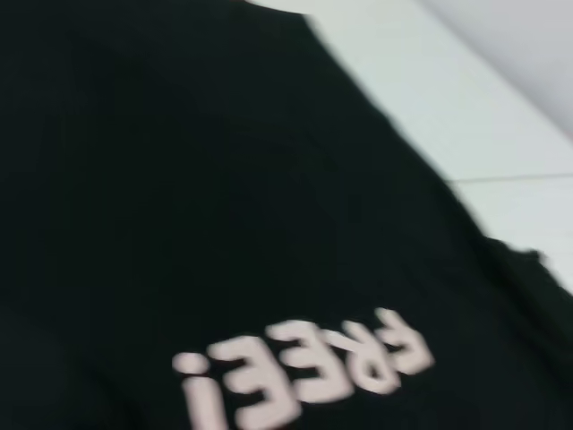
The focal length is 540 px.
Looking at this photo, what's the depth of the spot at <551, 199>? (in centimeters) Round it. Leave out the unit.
64
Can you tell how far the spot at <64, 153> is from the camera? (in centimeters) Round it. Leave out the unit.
35
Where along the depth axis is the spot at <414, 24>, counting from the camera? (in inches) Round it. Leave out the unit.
35
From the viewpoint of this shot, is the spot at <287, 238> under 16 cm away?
Nope.
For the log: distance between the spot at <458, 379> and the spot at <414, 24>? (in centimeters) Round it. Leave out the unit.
68
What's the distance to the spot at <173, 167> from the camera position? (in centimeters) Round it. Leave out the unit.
39
